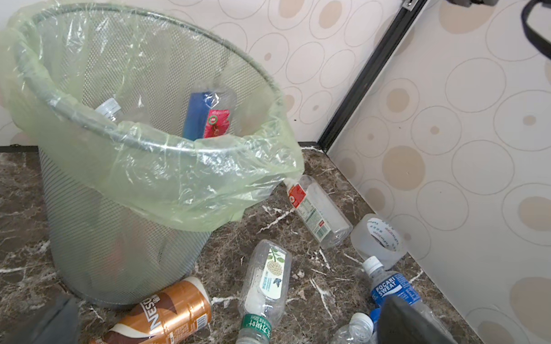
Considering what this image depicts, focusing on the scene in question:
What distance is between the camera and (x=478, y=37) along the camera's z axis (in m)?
0.68

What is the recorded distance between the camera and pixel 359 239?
66.5 centimetres

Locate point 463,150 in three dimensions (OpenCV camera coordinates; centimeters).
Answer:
(38.9, -4.8, 71.7)

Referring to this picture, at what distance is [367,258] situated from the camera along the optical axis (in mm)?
656

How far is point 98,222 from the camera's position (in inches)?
10.41

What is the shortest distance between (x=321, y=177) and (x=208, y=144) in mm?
612

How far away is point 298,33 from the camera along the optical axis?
2.149ft

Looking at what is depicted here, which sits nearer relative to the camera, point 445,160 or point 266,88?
point 266,88

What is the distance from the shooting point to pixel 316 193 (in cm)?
64.1

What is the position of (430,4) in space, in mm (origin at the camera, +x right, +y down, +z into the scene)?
(347, -363, 733)

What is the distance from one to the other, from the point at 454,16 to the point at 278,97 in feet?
1.91

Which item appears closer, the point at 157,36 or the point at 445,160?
the point at 157,36

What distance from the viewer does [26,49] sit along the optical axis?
7.96 inches

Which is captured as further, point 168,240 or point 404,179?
point 404,179

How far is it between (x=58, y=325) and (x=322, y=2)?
2.237 ft

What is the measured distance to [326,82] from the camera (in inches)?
31.96

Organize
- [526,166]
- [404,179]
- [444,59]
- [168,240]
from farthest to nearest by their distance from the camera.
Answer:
[404,179]
[444,59]
[526,166]
[168,240]

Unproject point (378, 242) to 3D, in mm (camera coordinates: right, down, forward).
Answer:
(192, 124, 644)

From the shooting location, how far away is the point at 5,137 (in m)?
0.46

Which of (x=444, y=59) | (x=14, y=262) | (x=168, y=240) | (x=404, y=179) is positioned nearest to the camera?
(x=168, y=240)

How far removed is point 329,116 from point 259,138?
27.83 inches

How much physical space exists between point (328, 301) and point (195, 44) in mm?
440

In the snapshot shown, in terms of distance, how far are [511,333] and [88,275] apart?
2.518 ft
